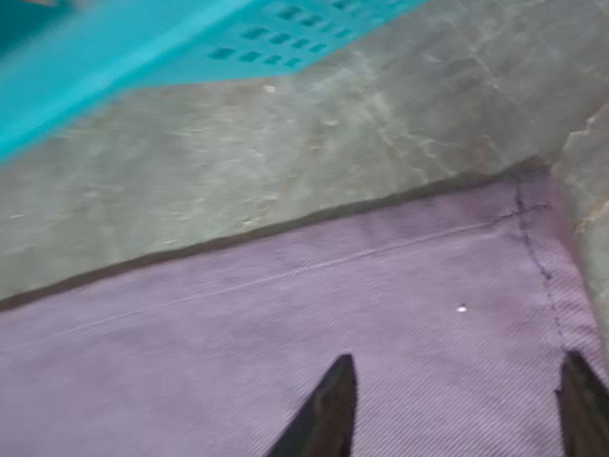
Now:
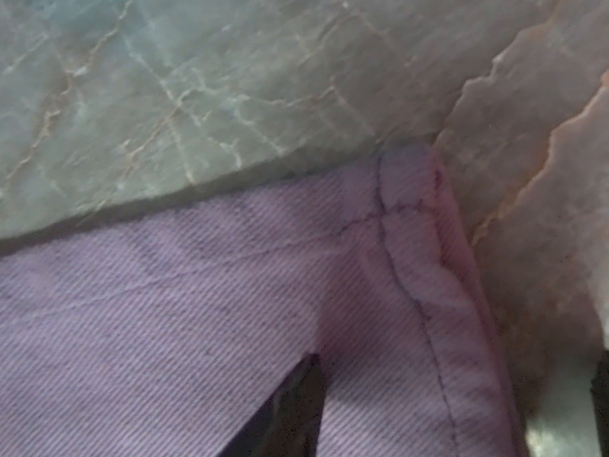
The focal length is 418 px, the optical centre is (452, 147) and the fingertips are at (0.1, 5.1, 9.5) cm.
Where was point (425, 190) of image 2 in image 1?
[550, 196]
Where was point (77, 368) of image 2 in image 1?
[315, 309]
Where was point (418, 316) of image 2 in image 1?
[543, 278]
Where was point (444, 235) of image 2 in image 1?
[561, 225]
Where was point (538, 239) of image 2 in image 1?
out of view
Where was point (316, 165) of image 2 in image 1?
[474, 183]
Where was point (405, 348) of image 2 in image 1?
[533, 300]
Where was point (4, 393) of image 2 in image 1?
[267, 324]
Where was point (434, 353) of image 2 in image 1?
[553, 302]
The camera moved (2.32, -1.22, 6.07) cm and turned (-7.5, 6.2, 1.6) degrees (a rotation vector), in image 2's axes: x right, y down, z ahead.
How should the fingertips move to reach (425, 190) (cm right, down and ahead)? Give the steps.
In image 1: (550, 196)
Lens distortion: small
Without the rotation = (550, 196) rotated by (7.5, -6.2, -1.6) degrees = (503, 139)
Parallax in x = 503 - 425 = 78 px
Pixels from centre = 503 - 452 = 51 px
Depth = (focal length * move right - pixels from centre * move ahead) / parallax = (418 * 2.32 - 51 * 6.07) / 78 = (969.76 - 309.57) / 78 = 660.19 / 78 = 8.5 cm
Right of the camera = (x - centre x) * depth / focal length = (425 - 452) * 8.5 / 418 = -0.5 cm
Down from the camera = (y - centre y) * depth / focal length = (190 - 147) * 8.5 / 418 = 0.9 cm
From the fingertips = (right, down, depth) - fingertips = (-0.5, 0.9, 8.5) - (0.1, 5.1, 9.5) = (-0.6, -4.2, -1.0) cm
Between the fingers? no
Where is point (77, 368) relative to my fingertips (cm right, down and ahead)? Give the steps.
In image 1: (315, 309)
Lens distortion: small
Without the rotation = (315, 309) rotated by (7.5, -6.2, -1.6) degrees = (274, 258)
Parallax in x = 274 - 77 = 197 px
Pixels from centre = 274 - 452 = -178 px
Depth = (focal length * move right - pixels from centre * move ahead) / parallax = (418 * 2.32 - (-178) * 6.07) / 197 = (969.76 - (-1080.46)) / 197 = 2050.22 / 197 = 10.4 cm
Right of the camera ~ -9.4 cm
Down from the camera ~ 5.2 cm
From the fingertips = (right, down, depth) - fingertips = (-9.4, 5.2, 10.4) - (0.1, 5.1, 9.5) = (-9.5, 0.1, 0.9) cm
Between the fingers? no
